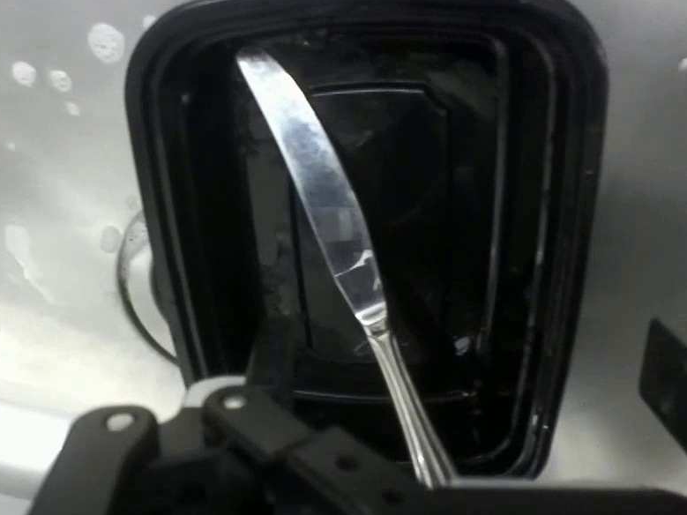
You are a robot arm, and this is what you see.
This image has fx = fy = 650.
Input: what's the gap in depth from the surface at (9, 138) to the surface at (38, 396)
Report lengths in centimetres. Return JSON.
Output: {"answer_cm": 7}
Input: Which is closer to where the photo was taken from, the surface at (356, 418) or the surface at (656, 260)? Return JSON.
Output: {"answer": "surface at (656, 260)"}
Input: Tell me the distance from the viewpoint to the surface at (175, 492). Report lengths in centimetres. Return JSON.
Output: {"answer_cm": 11}
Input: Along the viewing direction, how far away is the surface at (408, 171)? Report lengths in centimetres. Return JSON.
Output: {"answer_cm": 26}
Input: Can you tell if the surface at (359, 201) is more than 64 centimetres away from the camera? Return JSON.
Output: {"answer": false}
